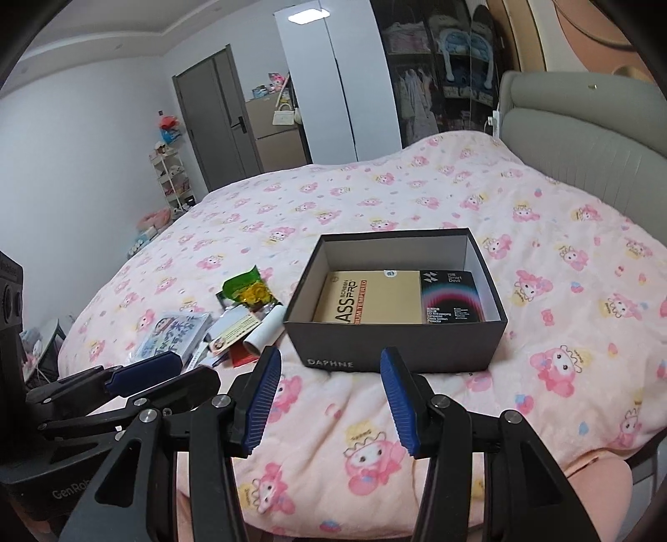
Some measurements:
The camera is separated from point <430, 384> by 324 mm.
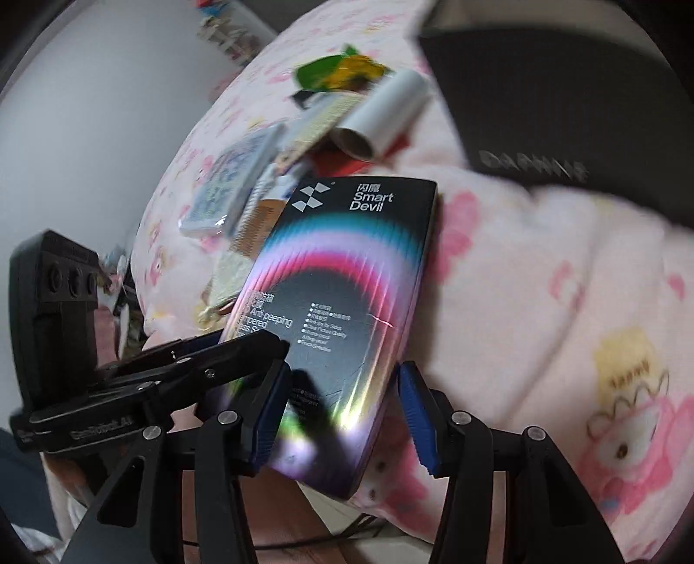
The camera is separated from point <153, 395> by 74 mm.
